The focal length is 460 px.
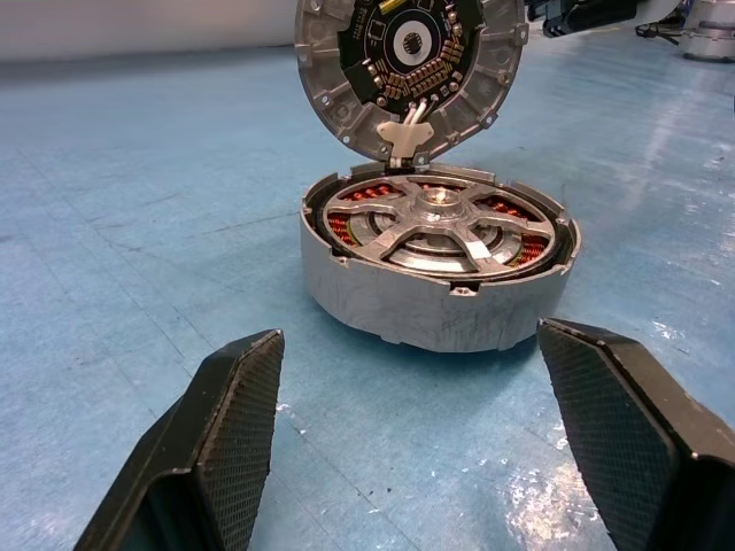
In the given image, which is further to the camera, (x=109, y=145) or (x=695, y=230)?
(x=109, y=145)

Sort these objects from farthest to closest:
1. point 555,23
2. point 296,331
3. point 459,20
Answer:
1. point 555,23
2. point 459,20
3. point 296,331

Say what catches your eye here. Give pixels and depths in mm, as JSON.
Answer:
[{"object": "dark hub", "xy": [409, 45], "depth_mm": 164}, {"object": "spoked rotor", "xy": [442, 226], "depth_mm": 142}]

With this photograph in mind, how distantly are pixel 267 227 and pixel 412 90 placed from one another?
82mm

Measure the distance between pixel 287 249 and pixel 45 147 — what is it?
17.8cm

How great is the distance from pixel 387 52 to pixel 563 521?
15.5 cm

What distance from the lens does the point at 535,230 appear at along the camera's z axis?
0.483 ft

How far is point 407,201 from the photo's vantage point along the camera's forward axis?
6.21 inches

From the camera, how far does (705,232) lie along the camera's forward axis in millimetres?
214

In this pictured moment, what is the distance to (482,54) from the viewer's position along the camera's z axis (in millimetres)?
169

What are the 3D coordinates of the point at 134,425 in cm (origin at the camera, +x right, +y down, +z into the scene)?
(-5.8, 3.6, 11.2)

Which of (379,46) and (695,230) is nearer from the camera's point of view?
(379,46)

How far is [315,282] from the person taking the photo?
140 mm

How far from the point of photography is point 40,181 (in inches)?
8.55

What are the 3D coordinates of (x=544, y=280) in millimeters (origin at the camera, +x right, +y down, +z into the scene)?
(47, 0, 122)

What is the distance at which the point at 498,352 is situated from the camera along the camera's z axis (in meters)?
0.142

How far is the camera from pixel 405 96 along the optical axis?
6.79 inches

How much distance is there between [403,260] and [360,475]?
0.060 m
